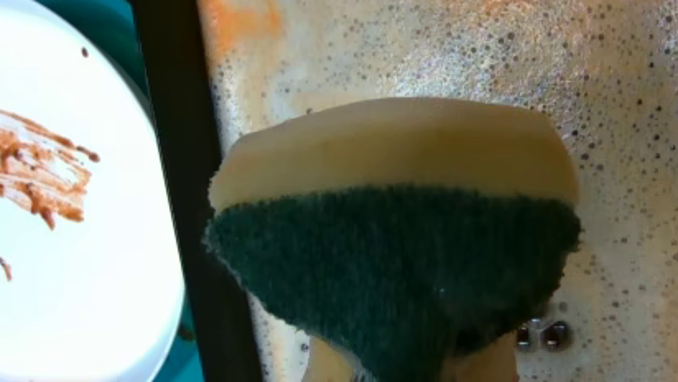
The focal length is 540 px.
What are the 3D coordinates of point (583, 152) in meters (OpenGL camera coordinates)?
(0.080, 0.013, -0.167)

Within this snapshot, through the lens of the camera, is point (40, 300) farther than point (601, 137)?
Yes

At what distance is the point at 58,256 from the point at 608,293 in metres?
0.22

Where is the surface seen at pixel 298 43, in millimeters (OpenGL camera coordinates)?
(-14, 52, -194)

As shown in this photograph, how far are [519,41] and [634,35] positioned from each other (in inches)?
1.41

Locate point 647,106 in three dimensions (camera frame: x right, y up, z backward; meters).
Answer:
(0.098, 0.027, -0.159)

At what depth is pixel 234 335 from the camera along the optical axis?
0.658 feet

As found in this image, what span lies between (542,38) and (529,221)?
0.11m

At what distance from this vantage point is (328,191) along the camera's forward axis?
78mm

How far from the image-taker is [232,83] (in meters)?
0.20

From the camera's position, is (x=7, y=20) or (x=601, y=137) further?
(x=7, y=20)

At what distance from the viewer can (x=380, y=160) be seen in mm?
77

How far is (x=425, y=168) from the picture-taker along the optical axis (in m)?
0.08

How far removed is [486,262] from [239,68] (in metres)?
0.15

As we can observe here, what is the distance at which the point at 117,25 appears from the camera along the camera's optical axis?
8.45 inches

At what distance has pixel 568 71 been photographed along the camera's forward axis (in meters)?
0.17

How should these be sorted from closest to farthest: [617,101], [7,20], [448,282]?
[448,282] < [617,101] < [7,20]

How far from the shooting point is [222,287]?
0.20 meters

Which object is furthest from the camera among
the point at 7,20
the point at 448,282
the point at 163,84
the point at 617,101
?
the point at 7,20

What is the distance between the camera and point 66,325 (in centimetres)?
24.8

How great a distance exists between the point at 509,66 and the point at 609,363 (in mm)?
106

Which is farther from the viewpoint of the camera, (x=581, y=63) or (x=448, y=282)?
(x=581, y=63)

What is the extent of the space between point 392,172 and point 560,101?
0.379 ft
